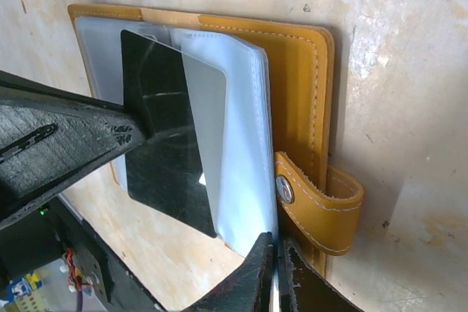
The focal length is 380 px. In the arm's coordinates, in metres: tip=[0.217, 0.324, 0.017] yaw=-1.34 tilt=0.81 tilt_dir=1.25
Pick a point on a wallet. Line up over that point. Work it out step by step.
Wallet: at (320, 192)
Going straight down, the gripper lands at: (288, 232)
Offset right in the picture ~ 0.026 m
Offset up in the picture ~ 0.034 m
Picture right, in the arm's axes = (cos(yaw), sin(yaw)) = (cos(-1.34), sin(-1.34)) = (0.229, -0.973)
Picture up, in the arm's axes = (-sin(yaw), cos(yaw)) = (0.973, 0.229)
Move = offset right * picture right + offset up * picture up = 0.026 * (0.229, -0.973) + 0.034 * (0.973, 0.229) = (0.039, -0.018) m
New position = tip + move = (0.217, 0.324) + (0.039, -0.018) = (0.256, 0.306) m
Distance to move = sqrt(0.039**2 + (-0.018)**2) = 0.043 m
Lined up already (within 0.02 m)? 0.043 >= 0.02, so no
